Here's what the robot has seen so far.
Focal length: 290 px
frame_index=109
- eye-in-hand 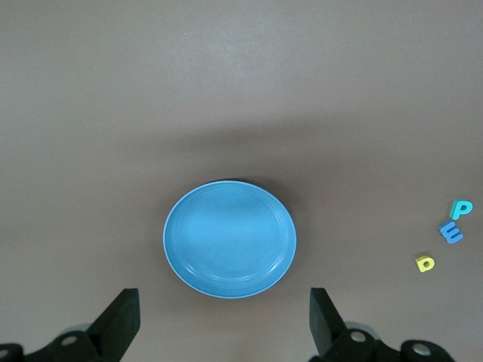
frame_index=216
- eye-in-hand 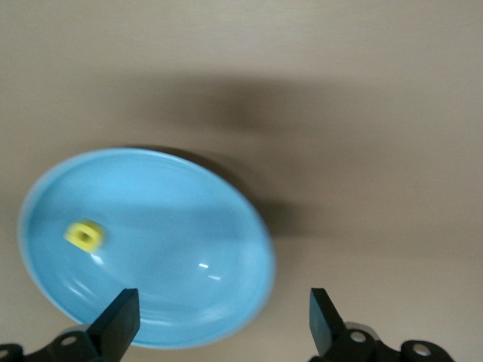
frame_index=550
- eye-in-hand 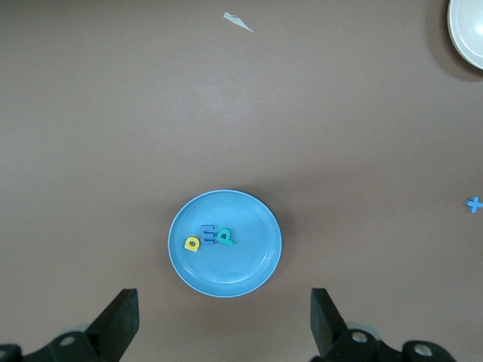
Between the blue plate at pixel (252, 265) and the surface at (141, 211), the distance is 22.2cm.
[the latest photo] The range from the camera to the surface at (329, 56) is 49.0cm.
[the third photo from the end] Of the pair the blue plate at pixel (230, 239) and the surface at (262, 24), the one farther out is the blue plate at pixel (230, 239).
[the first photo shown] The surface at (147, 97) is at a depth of 39.4cm.
